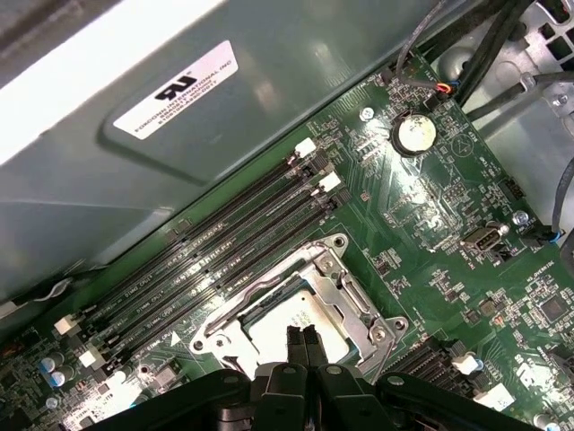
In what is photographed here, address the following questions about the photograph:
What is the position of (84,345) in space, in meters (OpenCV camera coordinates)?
(-0.100, 0.061, 0.176)

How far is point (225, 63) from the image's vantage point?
3.18 inches

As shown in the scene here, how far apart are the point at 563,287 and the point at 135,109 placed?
9.07 inches

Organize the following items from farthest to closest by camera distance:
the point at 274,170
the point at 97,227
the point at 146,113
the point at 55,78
the point at 274,170, the point at 97,227, the point at 146,113, the point at 55,78

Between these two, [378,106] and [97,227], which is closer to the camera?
[97,227]

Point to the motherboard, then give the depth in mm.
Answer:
(421, 207), 194 mm

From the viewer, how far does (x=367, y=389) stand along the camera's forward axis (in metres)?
0.10

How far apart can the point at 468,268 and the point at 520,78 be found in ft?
0.38

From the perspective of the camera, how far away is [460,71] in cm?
20.7

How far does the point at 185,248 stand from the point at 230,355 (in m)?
0.06

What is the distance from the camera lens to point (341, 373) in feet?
0.37

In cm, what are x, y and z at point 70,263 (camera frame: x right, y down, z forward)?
(-9.8, 1.9, 16.1)

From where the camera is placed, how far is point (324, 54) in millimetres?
122

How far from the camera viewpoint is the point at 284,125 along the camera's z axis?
0.18 meters

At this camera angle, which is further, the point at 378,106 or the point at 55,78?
the point at 378,106

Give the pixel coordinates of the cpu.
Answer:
[284, 325]

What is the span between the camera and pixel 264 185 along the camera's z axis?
189 mm

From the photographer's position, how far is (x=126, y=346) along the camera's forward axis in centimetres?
19.1

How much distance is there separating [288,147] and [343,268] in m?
0.07
